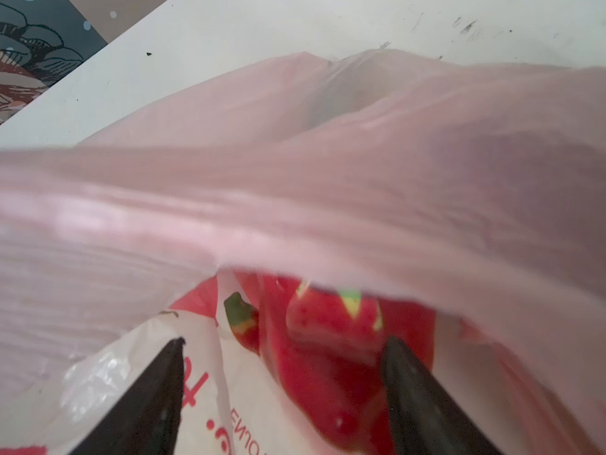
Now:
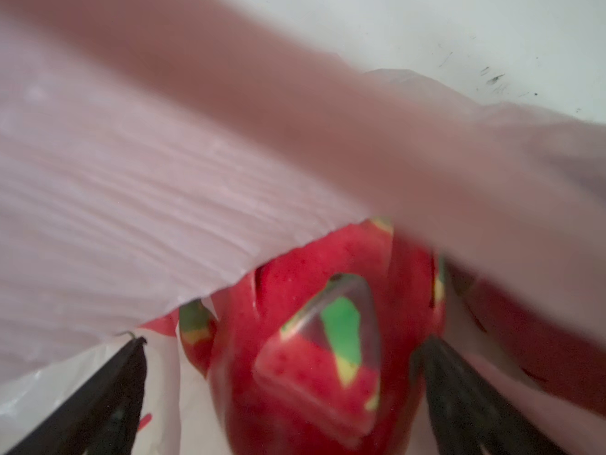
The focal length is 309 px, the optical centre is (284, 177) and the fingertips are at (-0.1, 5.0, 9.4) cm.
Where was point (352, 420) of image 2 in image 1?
[367, 343]
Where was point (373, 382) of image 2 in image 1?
[374, 307]
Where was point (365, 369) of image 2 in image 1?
[365, 300]
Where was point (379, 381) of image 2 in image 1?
[379, 306]
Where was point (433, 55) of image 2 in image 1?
[405, 20]
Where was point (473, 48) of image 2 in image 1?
[444, 3]
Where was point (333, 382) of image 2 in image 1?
[345, 317]
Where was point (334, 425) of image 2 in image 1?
[355, 351]
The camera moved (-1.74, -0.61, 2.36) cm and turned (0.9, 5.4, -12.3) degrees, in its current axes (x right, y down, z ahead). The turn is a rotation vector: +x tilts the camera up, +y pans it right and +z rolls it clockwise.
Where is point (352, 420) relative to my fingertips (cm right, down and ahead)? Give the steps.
In image 1: (367, 343)
Lens distortion: small
With the camera's turn undone = (367, 343) rotated by (-0.9, -5.4, 12.3) degrees = (300, 357)
Shift in y = 357 - 420 = -63 px
Pixels from centre = 357 - 177 = 180 px
Depth = (focal length · move down - pixels from centre · move ahead) / shift = (309 · (-0.61) - 180 · 2.36) / (-63) = (-188.49 - 424.8) / (-63) = -613.29 / (-63) = 9.7 cm
Right of the camera ≈ 2.1 cm
Down from the camera ≈ 7.2 cm
From the fingertips = (right, down, depth) - fingertips = (2.1, 7.2, 9.7) - (-0.1, 5.0, 9.4) = (2.2, 2.2, 0.3) cm
Between the fingers? no
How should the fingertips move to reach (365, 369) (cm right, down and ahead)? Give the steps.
In image 1: (365, 300)
Lens distortion: small
With the camera's turn undone = (365, 300) rotated by (-0.9, -5.4, 12.3) degrees = (307, 315)
Shift in x = 307 - 365 = -58 px
Pixels from centre = 307 - 284 = 23 px
Depth = (focal length · move right - pixels from centre · move ahead) / shift = (309 · (-1.74) - 23 · 2.36) / (-58) = (-537.66 - 54.28) / (-58) = -591.94 / (-58) = 10.2 cm
Right of the camera ≈ 2.7 cm
Down from the camera ≈ 6.0 cm
From the fingertips = (right, down, depth) - fingertips = (2.7, 6.0, 10.2) - (-0.1, 5.0, 9.4) = (2.8, 1.0, 0.8) cm
Between the fingers? maybe
